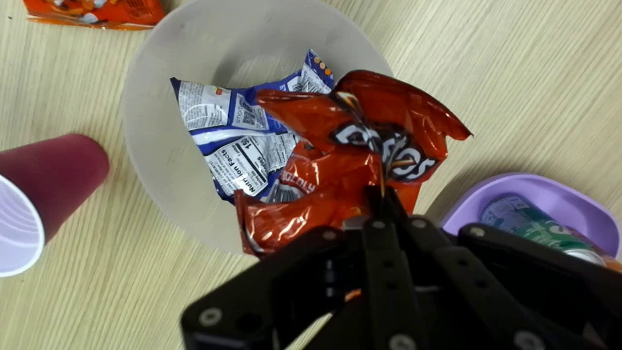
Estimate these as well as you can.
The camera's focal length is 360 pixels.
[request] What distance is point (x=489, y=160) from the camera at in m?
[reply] 0.354
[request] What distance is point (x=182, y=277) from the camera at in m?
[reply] 0.412
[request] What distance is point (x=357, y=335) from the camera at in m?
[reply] 0.083
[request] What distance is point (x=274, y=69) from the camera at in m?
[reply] 0.320
